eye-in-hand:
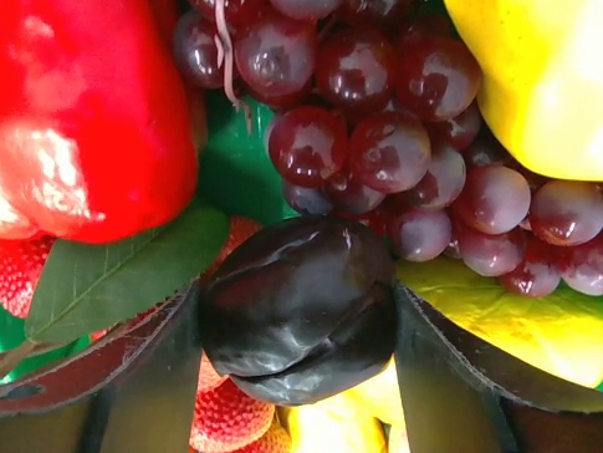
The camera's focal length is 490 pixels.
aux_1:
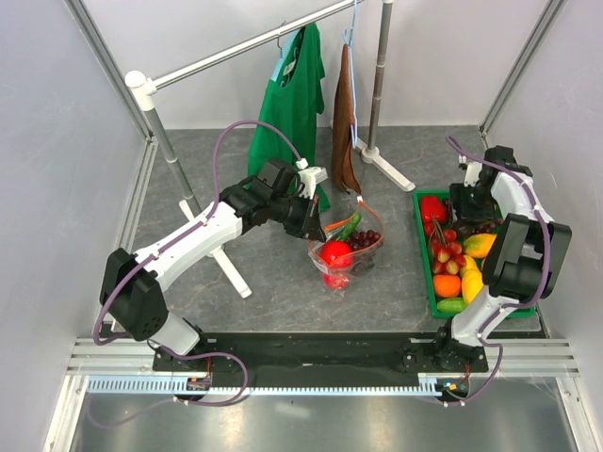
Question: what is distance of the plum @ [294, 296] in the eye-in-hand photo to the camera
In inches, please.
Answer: Roughly 4.7 inches

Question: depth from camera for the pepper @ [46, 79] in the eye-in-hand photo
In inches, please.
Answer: Roughly 4.3 inches

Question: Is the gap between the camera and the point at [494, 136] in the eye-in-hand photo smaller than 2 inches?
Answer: No

